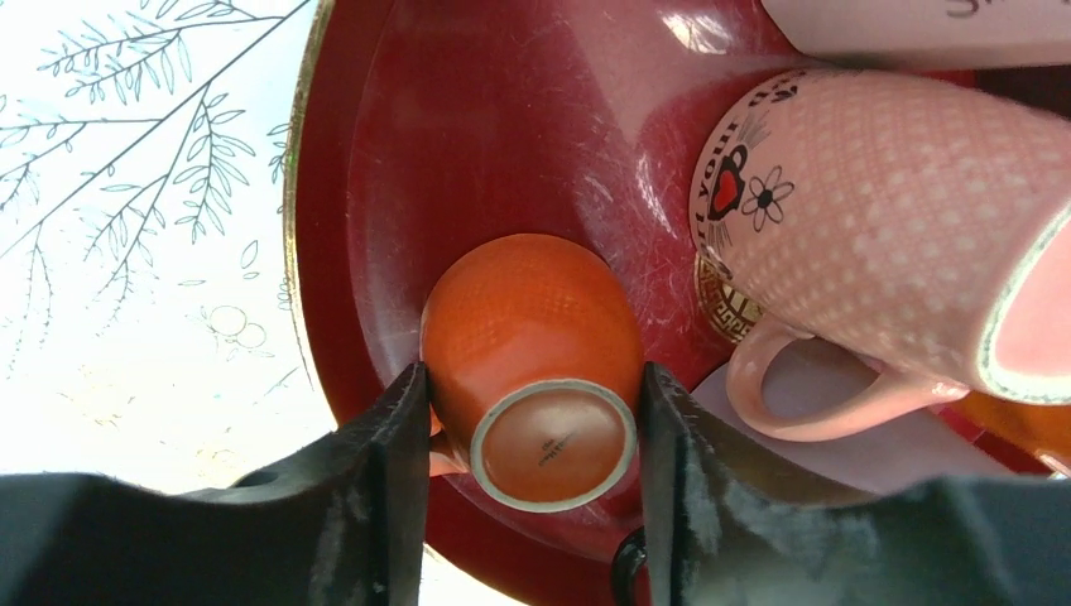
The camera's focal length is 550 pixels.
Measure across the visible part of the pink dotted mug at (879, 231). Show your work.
Physical span ≈ 8.2 cm
Opposite edges: (879, 72), (879, 423)
Span in the image = 423 − 72 = 351 px
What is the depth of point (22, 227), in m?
0.138
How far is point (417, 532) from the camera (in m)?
0.116
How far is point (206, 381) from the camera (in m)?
0.164
